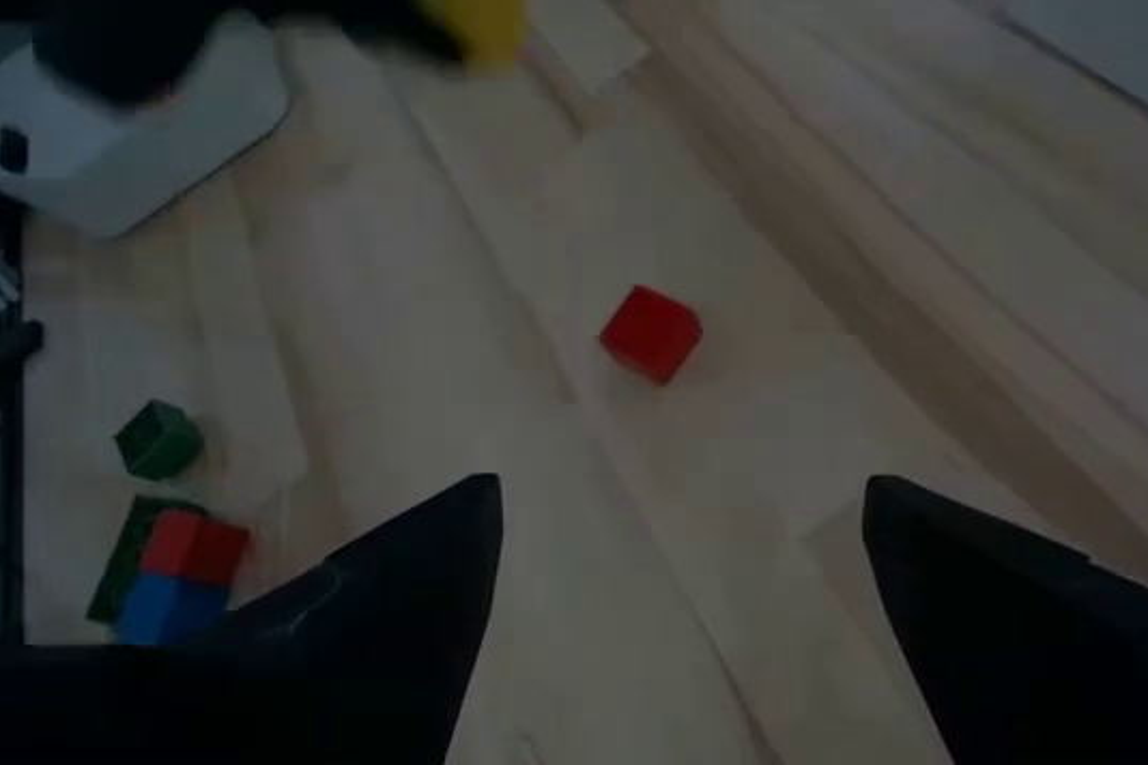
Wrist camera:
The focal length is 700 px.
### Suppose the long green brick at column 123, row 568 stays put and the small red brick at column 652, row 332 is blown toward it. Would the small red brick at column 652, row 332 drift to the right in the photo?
no

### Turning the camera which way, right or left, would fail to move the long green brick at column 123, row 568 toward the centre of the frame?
right

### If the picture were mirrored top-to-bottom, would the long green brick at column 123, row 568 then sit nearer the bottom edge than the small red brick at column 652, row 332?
no

